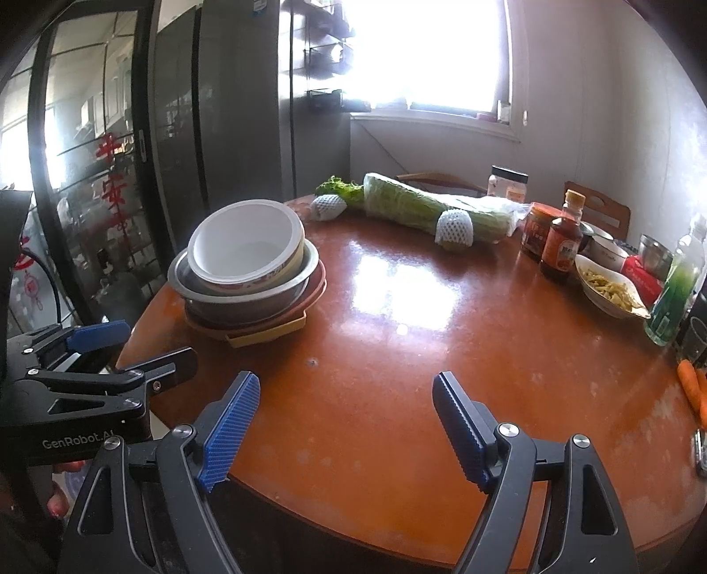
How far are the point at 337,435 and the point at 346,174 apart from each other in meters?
1.455

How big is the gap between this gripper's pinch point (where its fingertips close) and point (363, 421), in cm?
8.2

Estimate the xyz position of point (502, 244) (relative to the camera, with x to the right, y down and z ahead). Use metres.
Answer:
(0.298, -0.114, 0.462)

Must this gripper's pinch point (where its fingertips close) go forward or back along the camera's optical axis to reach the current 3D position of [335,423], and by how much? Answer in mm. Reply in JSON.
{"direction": "forward", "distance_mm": 60}

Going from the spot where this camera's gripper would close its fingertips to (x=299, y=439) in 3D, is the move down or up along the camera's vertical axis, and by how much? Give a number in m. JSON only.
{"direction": "down", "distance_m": 0.062}

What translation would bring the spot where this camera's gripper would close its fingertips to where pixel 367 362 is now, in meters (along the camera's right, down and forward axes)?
(0.016, 0.016, 0.110)

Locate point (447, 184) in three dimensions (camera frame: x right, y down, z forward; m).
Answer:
(0.500, -0.598, 1.229)

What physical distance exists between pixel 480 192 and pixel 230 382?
1.370 metres

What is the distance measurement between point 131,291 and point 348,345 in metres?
1.439

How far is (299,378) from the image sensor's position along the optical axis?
0.223 meters

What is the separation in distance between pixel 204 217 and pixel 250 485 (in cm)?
135.3

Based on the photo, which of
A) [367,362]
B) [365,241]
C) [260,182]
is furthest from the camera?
[260,182]

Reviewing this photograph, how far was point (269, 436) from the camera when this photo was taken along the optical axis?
0.178m

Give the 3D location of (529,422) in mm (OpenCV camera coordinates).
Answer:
(152, 101, 178)

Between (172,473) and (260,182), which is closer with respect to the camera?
(172,473)

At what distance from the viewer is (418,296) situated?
1.052 ft

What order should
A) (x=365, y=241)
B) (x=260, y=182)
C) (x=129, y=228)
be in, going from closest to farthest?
(x=365, y=241) → (x=260, y=182) → (x=129, y=228)

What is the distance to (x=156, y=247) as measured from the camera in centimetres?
146.7

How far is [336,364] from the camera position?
237mm

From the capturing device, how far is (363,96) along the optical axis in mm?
1006

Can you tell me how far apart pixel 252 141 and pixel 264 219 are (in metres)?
0.845

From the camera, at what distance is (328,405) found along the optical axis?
7.96 inches

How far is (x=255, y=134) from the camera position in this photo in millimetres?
842

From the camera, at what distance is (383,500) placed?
5.56 inches

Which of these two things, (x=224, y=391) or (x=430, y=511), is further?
(x=224, y=391)

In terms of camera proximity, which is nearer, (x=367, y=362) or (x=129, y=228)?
(x=367, y=362)

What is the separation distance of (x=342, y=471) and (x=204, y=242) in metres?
0.231
